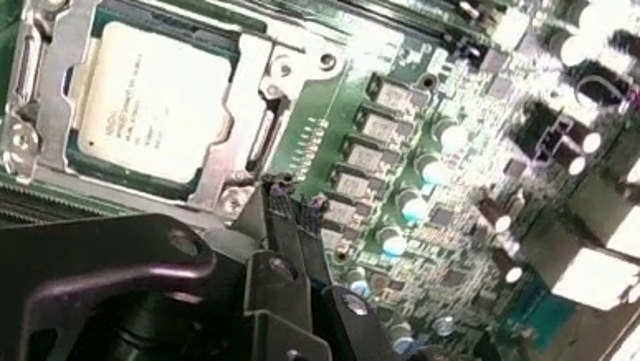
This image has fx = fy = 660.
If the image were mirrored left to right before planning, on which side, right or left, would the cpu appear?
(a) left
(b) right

(b) right

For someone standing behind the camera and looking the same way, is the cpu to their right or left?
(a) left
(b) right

(a) left

